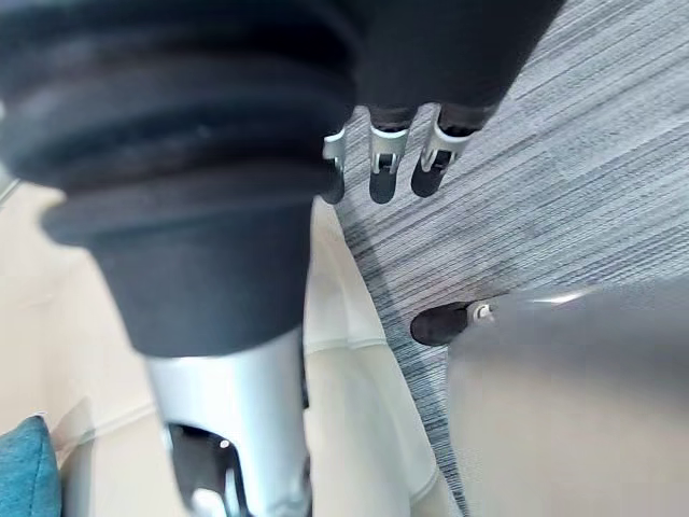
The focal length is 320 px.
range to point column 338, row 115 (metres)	0.06
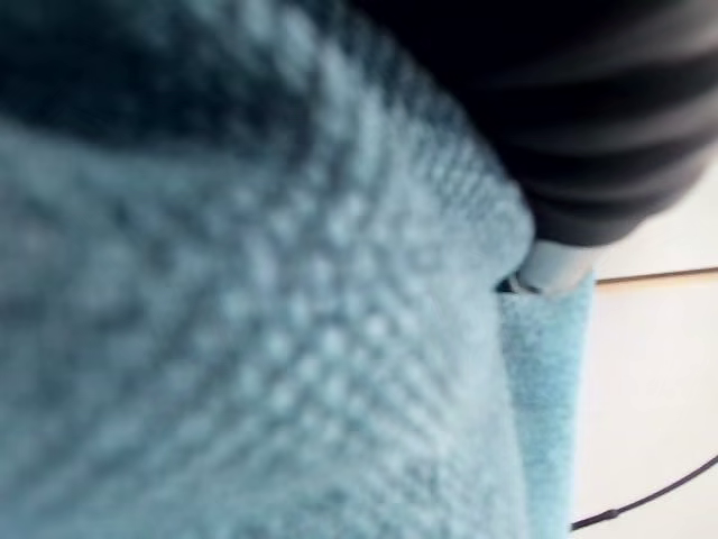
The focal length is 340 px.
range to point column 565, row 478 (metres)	0.13
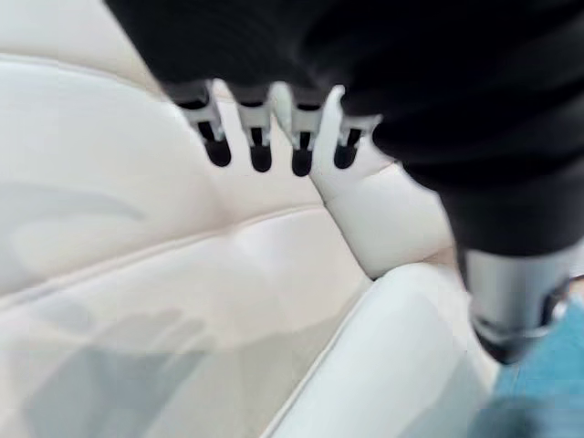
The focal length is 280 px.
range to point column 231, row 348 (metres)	0.23
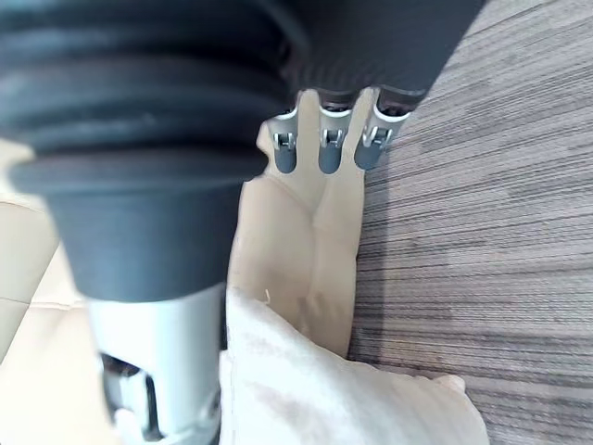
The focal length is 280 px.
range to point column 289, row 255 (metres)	0.37
